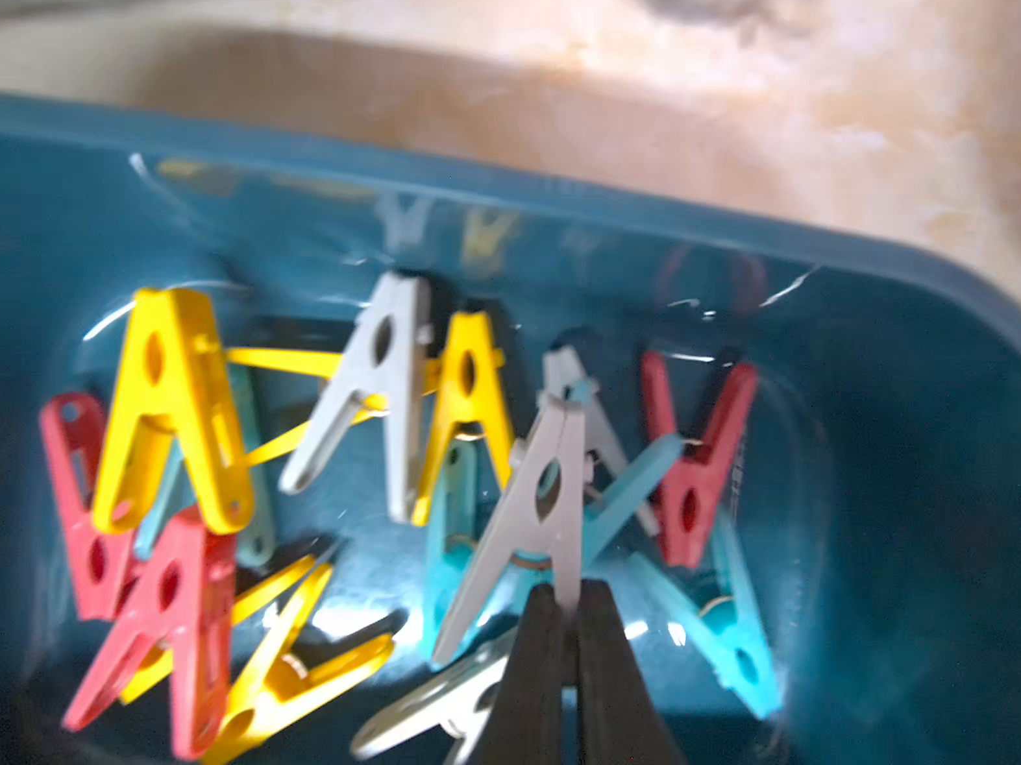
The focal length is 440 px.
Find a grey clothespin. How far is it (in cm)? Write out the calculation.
Position in the image: (537, 517)
Opposite edges: (487, 526), (581, 564)
Size in pixels = √((581 - 487)² + (564 - 526)²) = 101 px
Physical size ≈ 2.3 cm
Distance from the camera = focal length · physical size / size in pixels = 440 · 2.3 / 101 = 10.0 cm
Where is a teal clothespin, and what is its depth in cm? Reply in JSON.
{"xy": [727, 633], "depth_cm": 12.6}
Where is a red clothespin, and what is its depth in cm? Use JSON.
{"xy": [178, 609], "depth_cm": 10.5}
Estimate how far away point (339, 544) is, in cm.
12.9
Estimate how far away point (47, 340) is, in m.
0.116
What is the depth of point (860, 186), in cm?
13.8
